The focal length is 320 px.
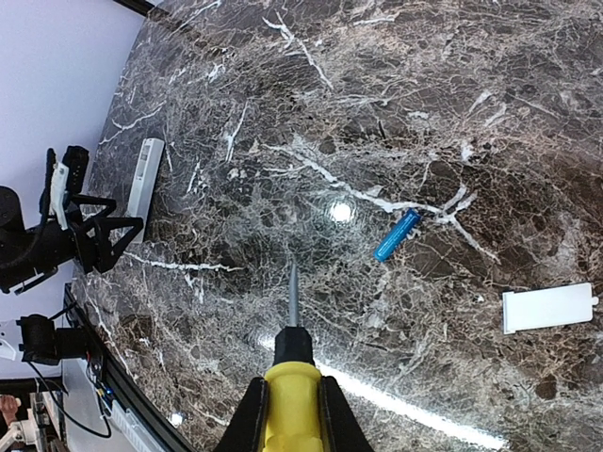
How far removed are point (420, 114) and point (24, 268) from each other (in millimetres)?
423

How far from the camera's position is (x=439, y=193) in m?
0.207

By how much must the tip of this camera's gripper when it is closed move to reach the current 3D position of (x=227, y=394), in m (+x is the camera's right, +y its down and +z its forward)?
(-0.067, 0.119, 0.203)

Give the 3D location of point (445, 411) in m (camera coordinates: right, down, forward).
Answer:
(0.105, 0.127, 0.181)

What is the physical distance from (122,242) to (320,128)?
28.0cm

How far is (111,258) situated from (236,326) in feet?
0.604

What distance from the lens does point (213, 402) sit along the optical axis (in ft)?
1.010

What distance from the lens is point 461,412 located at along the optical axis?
0.174m

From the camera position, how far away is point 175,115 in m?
0.420

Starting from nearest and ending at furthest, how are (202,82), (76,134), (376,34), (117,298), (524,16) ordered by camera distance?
(524,16)
(376,34)
(202,82)
(117,298)
(76,134)

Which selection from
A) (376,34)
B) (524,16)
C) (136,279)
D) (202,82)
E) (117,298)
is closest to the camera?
(524,16)

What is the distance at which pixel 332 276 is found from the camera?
0.248 m

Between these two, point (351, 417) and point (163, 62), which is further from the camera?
point (163, 62)

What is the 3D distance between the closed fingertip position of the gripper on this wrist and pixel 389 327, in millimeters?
141

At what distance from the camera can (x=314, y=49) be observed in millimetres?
288

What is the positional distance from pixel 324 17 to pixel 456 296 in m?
0.289

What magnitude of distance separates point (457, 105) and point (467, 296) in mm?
134

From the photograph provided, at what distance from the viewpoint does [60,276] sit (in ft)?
2.144

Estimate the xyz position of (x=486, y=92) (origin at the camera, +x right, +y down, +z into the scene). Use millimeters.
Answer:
(140, -97, 190)

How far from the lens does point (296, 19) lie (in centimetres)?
30.9

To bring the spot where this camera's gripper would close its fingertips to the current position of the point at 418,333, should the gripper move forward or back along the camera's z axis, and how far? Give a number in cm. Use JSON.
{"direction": "forward", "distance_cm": 10.9}

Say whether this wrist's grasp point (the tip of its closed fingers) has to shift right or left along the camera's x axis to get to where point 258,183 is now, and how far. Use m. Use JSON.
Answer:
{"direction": "left", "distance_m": 0.033}

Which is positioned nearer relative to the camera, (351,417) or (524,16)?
(351,417)

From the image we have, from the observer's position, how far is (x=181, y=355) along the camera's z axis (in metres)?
0.347

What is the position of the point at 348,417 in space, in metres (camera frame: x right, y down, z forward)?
(0.013, 0.046, 0.068)

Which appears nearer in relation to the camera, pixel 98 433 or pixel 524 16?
pixel 524 16

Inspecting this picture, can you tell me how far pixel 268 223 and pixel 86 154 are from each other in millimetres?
231
